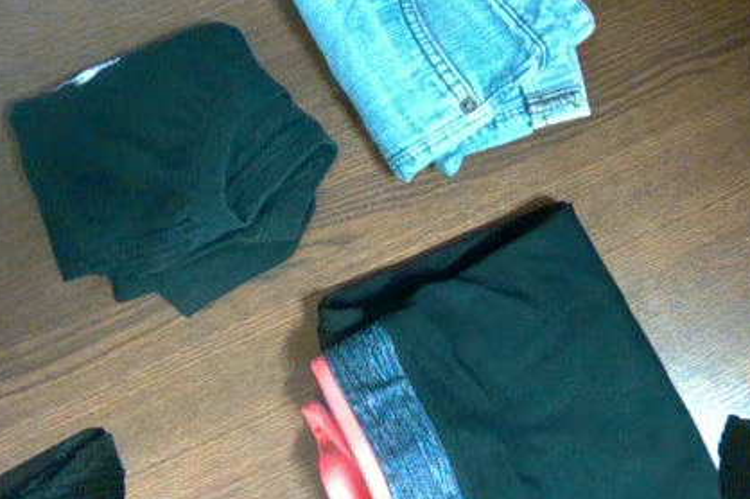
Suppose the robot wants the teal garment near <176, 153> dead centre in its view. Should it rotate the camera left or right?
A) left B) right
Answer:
A)
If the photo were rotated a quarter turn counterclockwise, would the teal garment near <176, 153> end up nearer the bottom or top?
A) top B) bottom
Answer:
B)
